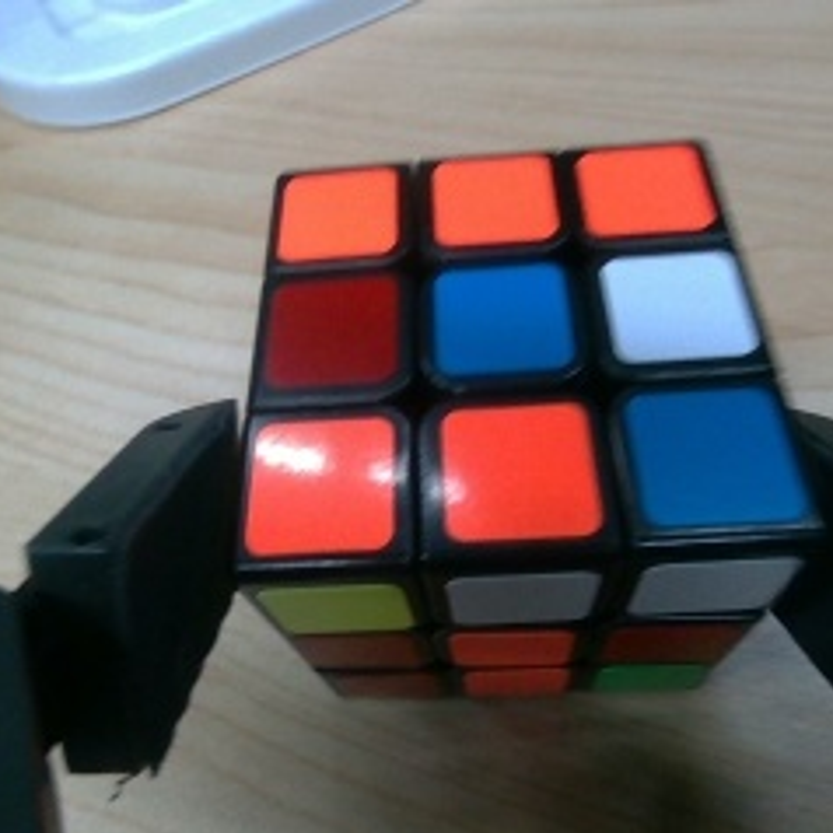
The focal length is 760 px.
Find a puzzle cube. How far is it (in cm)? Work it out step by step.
Pixel: (519, 421)
Endpoints: (245, 444), (783, 408)
Size in pixels = √((783 − 245)² + (444 − 408)²) = 539 px
Real size ≈ 5.1 cm
Depth = focal length × real size / size in pixels = 760 × 5.1 / 539 = 7.2 cm
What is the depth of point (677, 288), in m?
0.08
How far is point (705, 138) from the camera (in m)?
0.18
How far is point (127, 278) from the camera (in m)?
0.17
